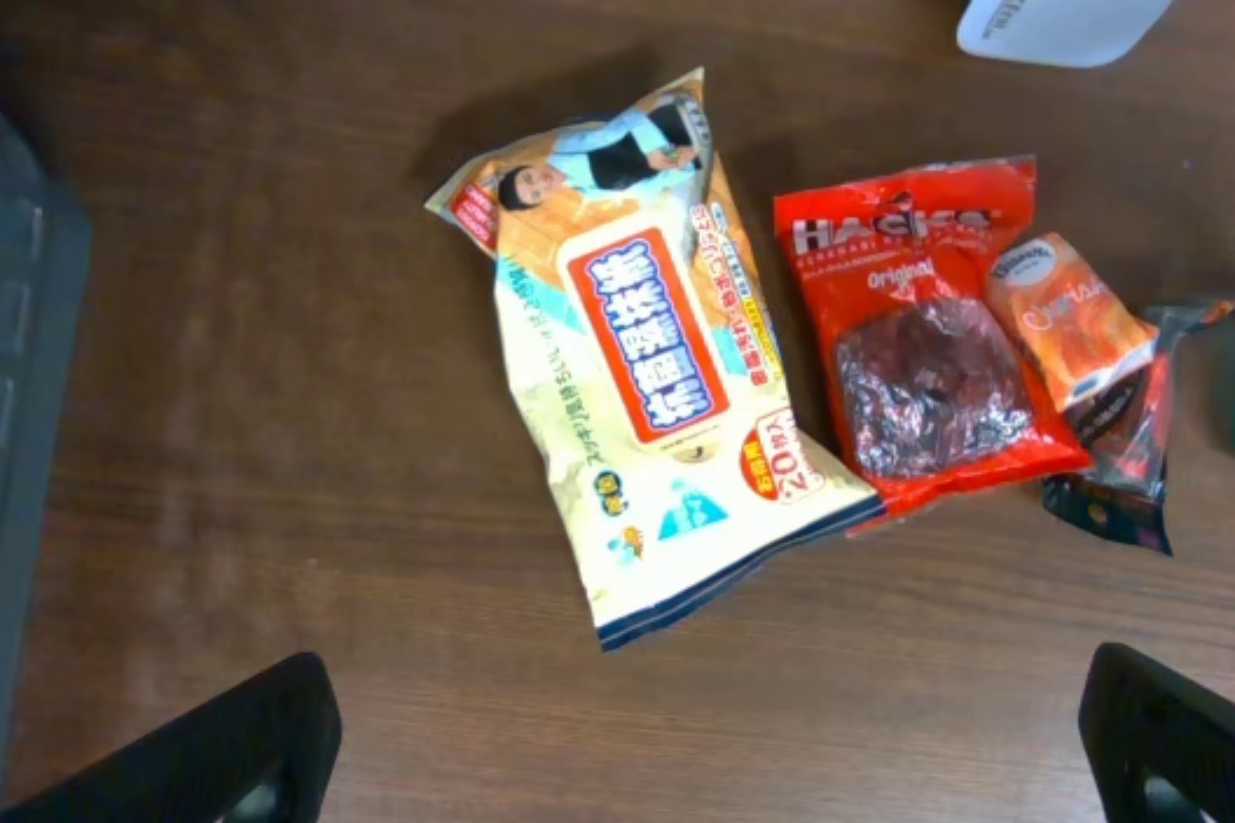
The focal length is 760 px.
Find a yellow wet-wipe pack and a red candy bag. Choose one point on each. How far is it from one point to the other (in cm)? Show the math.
Yellow wet-wipe pack: at (695, 482), depth ≈ 32.9 cm
Red candy bag: at (950, 422), depth ≈ 32.7 cm
Difference in the image plane ≈ 11.3 cm
Depth difference = 32.9 - 32.7 = 0.2 cm
Distance = √(difference in the image plane² + depth difference²) = √(11.3² + 0.2²) = 11.3 cm
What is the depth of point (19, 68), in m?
0.34
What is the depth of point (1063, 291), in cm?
33.7
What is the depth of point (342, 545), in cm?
33.8
